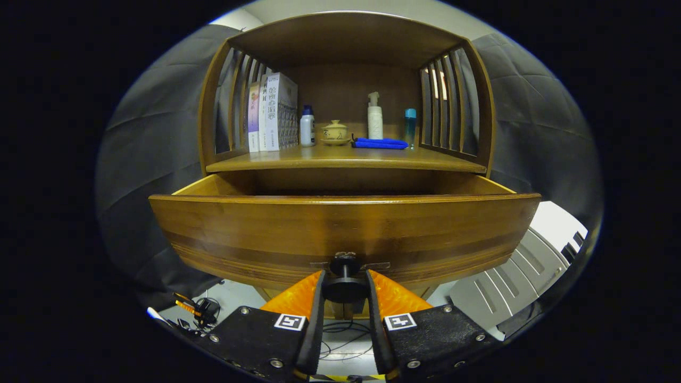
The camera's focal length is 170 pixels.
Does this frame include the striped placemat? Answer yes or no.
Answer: No
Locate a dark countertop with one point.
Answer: No dark countertop in view
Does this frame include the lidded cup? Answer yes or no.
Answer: Yes
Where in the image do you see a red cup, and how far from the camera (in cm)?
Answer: Can't see any red cup
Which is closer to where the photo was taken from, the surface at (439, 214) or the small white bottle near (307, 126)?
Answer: The surface at (439, 214)
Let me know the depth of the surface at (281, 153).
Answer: 33.6 cm
